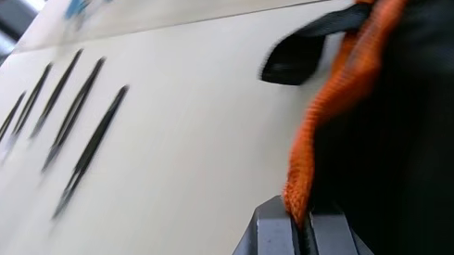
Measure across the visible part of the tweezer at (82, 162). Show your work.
Physical size ≈ 11.7 cm
Opposite edges: (54, 218), (123, 86)
Apparent size = sqrt((123 - 54)^2 + (218 - 86)^2) = 149 px
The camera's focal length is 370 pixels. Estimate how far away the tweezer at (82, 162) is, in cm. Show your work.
Distance = focal length * physical size / apparent size = 370 * 11.7 / 149 = 29.1 cm
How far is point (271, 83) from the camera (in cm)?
19.5
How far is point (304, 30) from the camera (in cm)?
15.7
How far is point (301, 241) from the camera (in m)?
0.07
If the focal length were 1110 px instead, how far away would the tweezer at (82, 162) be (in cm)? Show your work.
Distance = focal length * physical size / apparent size = 1110 * 11.7 / 149 = 87.2 cm
